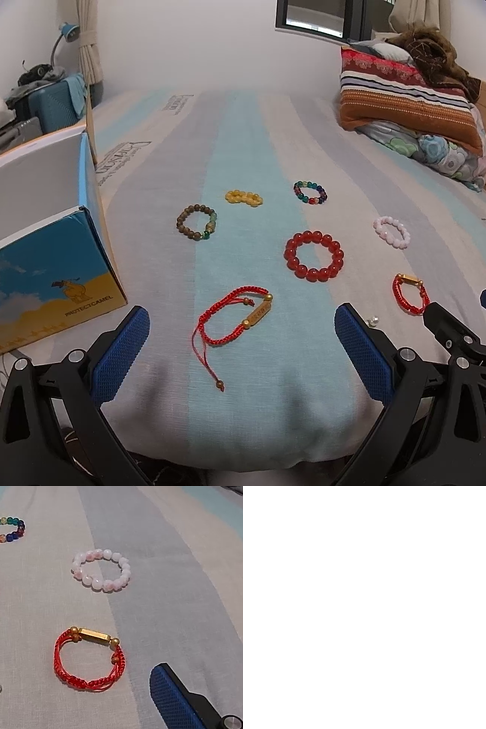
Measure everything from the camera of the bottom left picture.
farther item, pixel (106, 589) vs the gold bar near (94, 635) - Pixel (106, 589).
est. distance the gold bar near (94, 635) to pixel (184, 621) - 10.4 cm.
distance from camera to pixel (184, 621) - 27.8 cm.
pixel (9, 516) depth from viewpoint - 36.4 cm.
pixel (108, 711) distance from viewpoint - 19.3 cm.
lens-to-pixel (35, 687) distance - 19.1 cm.
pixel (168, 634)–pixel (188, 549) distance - 17.7 cm.
